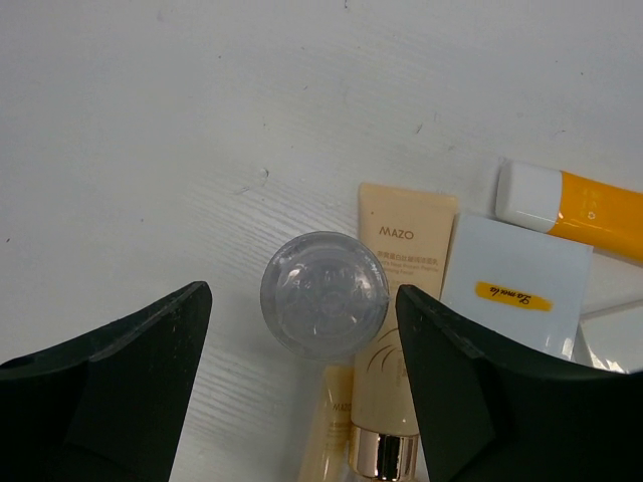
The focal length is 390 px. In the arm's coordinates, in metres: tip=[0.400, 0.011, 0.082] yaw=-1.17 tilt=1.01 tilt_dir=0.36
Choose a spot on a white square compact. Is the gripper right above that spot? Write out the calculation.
White square compact: at (512, 296)
Spot straight below the gripper: (303, 292)
Gap right in the image ~ 0.110 m
Gap up in the image ~ -0.002 m
Image right, in the arm's axes = (cos(yaw), sin(yaw)) = (cos(-1.17), sin(-1.17)) = (0.390, -0.921)
Image up, in the arm's axes = (-sin(yaw), cos(yaw)) = (0.921, 0.390)
Move = gap right * image right + gap up * image up = 0.110 * (0.390, -0.921) + (-0.002) * (0.921, 0.390) = (0.041, -0.102) m
New position = tip + move = (0.400, 0.011) + (0.041, -0.102) = (0.441, -0.091) m
Length of the move = sqrt(0.041**2 + (-0.102)**2) = 0.110 m
Lined up (within 0.02 m)? 0.110 >= 0.02, so no
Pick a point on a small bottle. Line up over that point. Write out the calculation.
Small bottle: at (324, 308)
Spot straight below the gripper: (303, 292)
Gap right in the image ~ 0.006 m
Gap up in the image ~ -0.005 m
Image right, in the arm's axes = (cos(yaw), sin(yaw)) = (cos(-1.17), sin(-1.17)) = (0.390, -0.921)
Image up, in the arm's axes = (-sin(yaw), cos(yaw)) = (0.921, 0.390)
Move = gap right * image right + gap up * image up = 0.006 * (0.390, -0.921) + (-0.005) * (0.921, 0.390) = (-0.002, -0.007) m
New position = tip + move = (0.400, 0.011) + (-0.002, -0.007) = (0.398, 0.004) m
Length of the move = sqrt((-0.002)**2 + (-0.007)**2) = 0.007 m
Lined up already (within 0.02 m)? 0.007 < 0.02, so yes
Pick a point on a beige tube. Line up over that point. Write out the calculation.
Beige tube: at (404, 261)
Spot straight below the gripper: (303, 292)
Gap right in the image ~ 0.052 m
Gap up in the image ~ 0.016 m
Image right, in the arm's axes = (cos(yaw), sin(yaw)) = (cos(-1.17), sin(-1.17)) = (0.390, -0.921)
Image up, in the arm's axes = (-sin(yaw), cos(yaw)) = (0.921, 0.390)
Move = gap right * image right + gap up * image up = 0.052 * (0.390, -0.921) + 0.016 * (0.921, 0.390) = (0.035, -0.042) m
New position = tip + move = (0.400, 0.011) + (0.035, -0.042) = (0.435, -0.031) m
Length of the move = sqrt(0.035**2 + (-0.042)**2) = 0.055 m
Lined up already (within 0.02 m)? 0.055 >= 0.02, so no
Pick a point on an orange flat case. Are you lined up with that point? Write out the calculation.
Orange flat case: at (593, 206)
Spot straight below the gripper: (303, 292)
Gap right in the image ~ 0.153 m
Gap up in the image ~ 0.045 m
Image right, in the arm's axes = (cos(yaw), sin(yaw)) = (cos(-1.17), sin(-1.17)) = (0.390, -0.921)
Image up, in the arm's axes = (-sin(yaw), cos(yaw)) = (0.921, 0.390)
Move = gap right * image right + gap up * image up = 0.153 * (0.390, -0.921) + 0.045 * (0.921, 0.390) = (0.101, -0.123) m
New position = tip + move = (0.400, 0.011) + (0.101, -0.123) = (0.501, -0.112) m
Length of the move = sqrt(0.101**2 + (-0.123)**2) = 0.159 m
Lined up (within 0.02 m)? 0.159 >= 0.02, so no
